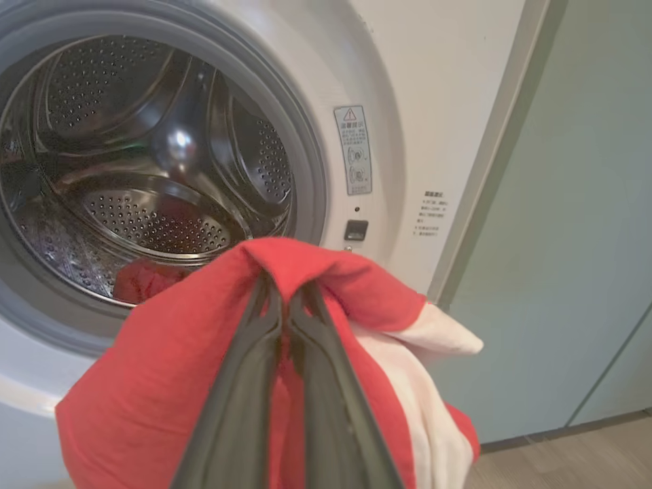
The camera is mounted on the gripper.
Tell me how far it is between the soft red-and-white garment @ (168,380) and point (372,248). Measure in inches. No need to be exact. 11
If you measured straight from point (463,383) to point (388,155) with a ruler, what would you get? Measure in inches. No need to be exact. 15
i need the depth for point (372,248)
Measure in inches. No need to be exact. 14
